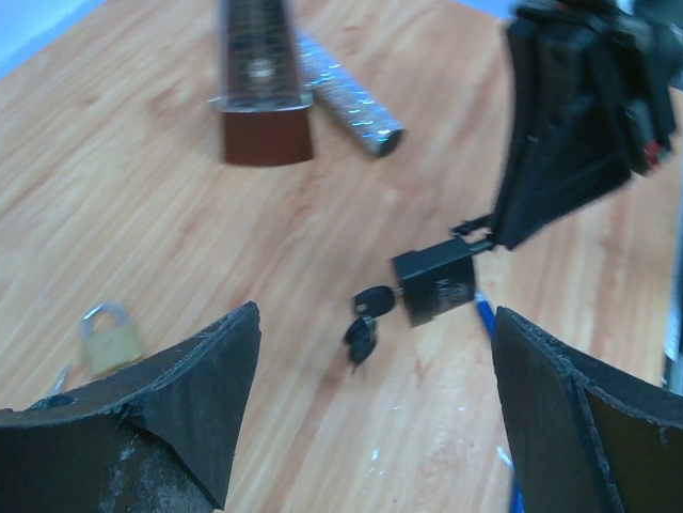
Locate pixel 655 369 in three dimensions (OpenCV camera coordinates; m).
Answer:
(0.284, 0.102, 0.392)

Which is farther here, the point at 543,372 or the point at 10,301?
the point at 10,301

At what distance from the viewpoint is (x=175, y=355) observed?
0.334 ft

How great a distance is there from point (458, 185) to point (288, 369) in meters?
0.254

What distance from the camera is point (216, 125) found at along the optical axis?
489 mm

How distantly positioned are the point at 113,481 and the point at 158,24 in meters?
0.603

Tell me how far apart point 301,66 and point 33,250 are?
275mm

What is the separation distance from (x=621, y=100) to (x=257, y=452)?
322mm

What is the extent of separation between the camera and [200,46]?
544 mm

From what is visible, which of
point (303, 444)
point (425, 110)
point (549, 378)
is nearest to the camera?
point (549, 378)

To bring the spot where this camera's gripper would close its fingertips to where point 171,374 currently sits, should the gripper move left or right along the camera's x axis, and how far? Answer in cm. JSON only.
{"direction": "left", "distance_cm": 4.3}

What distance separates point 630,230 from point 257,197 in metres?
0.387

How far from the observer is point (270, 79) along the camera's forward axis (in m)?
0.402

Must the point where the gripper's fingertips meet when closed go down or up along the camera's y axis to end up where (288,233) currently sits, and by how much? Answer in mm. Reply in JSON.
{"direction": "up", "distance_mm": 40}

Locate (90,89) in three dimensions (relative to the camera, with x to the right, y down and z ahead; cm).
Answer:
(-26.0, -17.4, 50.0)

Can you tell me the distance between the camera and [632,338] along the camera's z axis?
0.405 metres

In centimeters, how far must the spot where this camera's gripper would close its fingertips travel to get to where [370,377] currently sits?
23.9

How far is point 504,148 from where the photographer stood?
50.5cm

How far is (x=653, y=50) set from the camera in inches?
7.44

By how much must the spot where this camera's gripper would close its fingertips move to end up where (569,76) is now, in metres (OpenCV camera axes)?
(0.093, -0.102, 0.055)

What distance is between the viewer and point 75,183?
444mm

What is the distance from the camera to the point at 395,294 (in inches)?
11.44

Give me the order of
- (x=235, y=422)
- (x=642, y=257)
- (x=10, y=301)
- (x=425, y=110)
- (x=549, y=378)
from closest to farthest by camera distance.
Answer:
(x=549, y=378) → (x=235, y=422) → (x=10, y=301) → (x=642, y=257) → (x=425, y=110)

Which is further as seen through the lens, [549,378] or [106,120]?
[106,120]

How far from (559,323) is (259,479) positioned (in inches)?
11.28

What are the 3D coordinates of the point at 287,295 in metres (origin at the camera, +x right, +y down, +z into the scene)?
(-0.046, 0.034, 0.404)

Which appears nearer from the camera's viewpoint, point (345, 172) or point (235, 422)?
point (235, 422)
